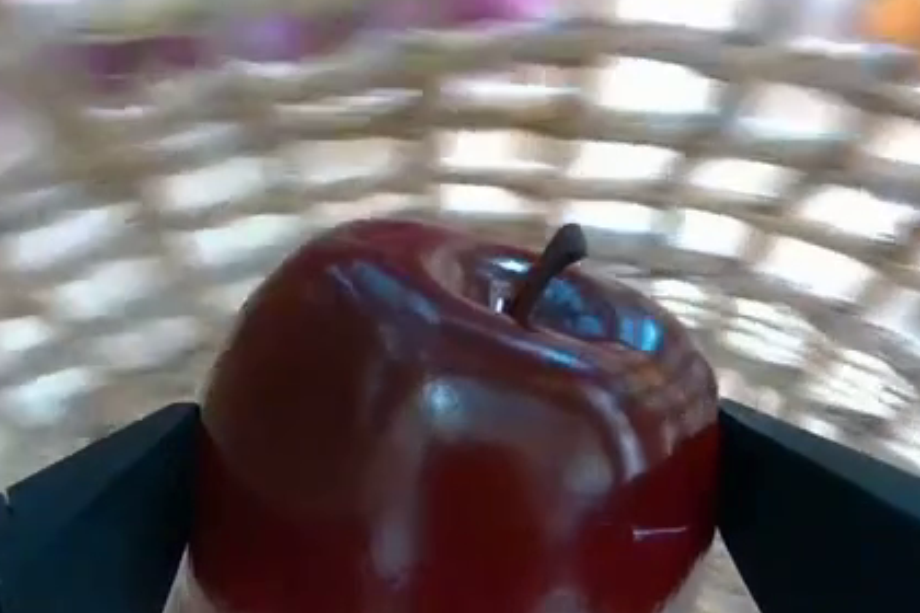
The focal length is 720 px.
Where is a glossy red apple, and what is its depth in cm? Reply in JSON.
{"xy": [458, 467], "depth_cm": 7.9}
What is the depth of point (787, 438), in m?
0.090
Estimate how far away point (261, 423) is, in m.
0.087
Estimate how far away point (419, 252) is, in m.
0.095
